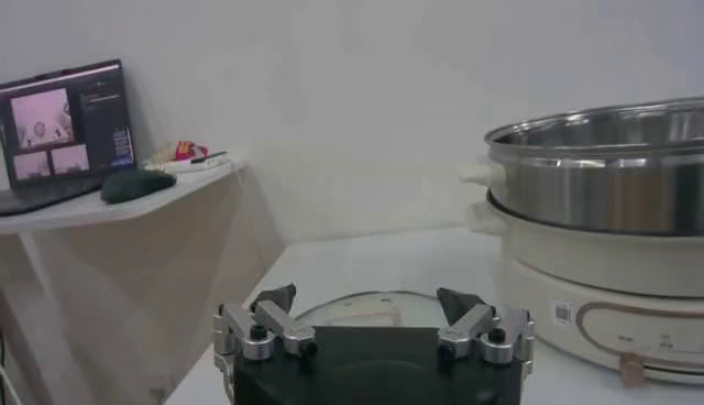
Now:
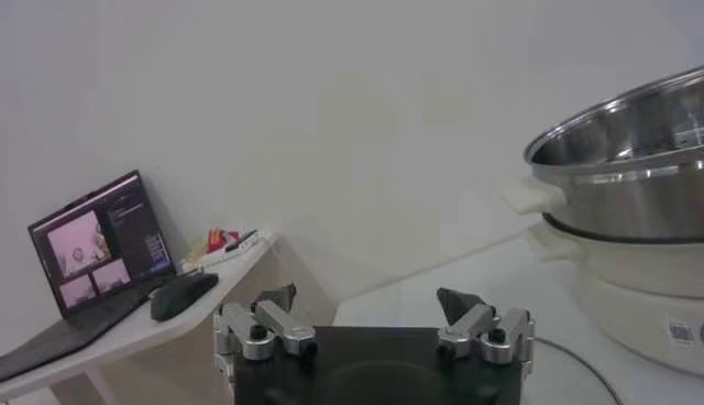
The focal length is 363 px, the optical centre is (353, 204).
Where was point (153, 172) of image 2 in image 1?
[136, 66]
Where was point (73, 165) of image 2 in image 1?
[53, 36]
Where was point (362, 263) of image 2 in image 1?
[319, 210]
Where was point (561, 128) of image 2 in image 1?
[527, 125]
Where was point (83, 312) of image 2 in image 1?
[33, 186]
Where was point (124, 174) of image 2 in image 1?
[106, 60]
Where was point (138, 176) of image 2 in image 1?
[119, 66]
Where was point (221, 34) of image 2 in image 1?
out of view
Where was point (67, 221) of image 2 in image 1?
[35, 92]
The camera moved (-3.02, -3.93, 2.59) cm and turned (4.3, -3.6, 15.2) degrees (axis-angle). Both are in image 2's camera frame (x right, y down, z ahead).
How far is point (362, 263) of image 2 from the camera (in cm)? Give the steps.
Match in image 1: (319, 210)
Lens distortion: small
Corrected for the turn = (319, 210) rotated by (-4.3, 3.6, -15.2) degrees = (348, 243)
Disparity in y = 243 - 263 = -20 px
Pixels from centre = 243 - 204 = 39 px
Depth = (focal length * move down - pixels from centre * move ahead) / disparity = (363 * (-3.93) - 39 * 2.59) / (-20) = (-1426.59 - 101.01) / (-20) = -1527.6 / (-20) = 76.4 cm
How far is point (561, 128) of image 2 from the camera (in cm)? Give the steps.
Match in image 1: (527, 125)
Lens distortion: small
Corrected for the turn = (527, 125) rotated by (-4.3, 3.6, -15.2) degrees = (528, 105)
Disparity in x = 528 - 561 = -33 px
Pixels from centre = 528 - 353 = 175 px
Depth = (focal length * move right - pixels from centre * move ahead) / disparity = (363 * (-3.02) - 175 * 2.59) / (-33) = (-1096.26 - 453.25) / (-33) = -1549.51 / (-33) = 47.0 cm
